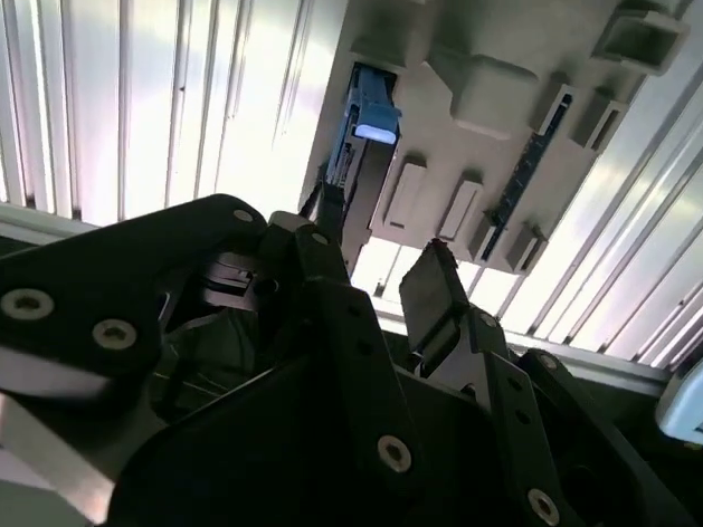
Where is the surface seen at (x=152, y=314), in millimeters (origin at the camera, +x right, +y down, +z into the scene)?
(-31, 8, 70)

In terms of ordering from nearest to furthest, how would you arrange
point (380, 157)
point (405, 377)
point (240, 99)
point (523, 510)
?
point (523, 510), point (405, 377), point (380, 157), point (240, 99)

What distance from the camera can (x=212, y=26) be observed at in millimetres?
307

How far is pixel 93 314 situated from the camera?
6.5 cm

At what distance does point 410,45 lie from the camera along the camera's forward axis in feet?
0.989

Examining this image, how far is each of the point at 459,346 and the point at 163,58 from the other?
0.314m

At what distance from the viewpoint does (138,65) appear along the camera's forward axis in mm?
322

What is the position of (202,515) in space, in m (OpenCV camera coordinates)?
(-0.018, 0.031, 0.053)

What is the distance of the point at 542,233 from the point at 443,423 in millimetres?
321

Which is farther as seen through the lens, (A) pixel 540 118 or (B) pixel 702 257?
(B) pixel 702 257

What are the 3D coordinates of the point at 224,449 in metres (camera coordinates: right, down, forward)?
(-0.018, 0.026, 0.062)

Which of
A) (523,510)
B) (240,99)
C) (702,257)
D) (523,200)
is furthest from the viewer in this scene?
(702,257)

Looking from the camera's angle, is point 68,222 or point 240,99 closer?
point 240,99

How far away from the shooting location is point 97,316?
0.214 feet

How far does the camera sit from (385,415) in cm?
6.8

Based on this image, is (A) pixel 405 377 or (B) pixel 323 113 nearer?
(A) pixel 405 377

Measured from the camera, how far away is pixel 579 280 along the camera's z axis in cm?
40.8

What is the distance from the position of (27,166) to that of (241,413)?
0.411 meters

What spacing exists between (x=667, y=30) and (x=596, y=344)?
0.967 ft

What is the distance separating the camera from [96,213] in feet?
1.277

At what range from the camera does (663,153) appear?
342 millimetres

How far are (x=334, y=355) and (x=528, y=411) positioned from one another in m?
0.041
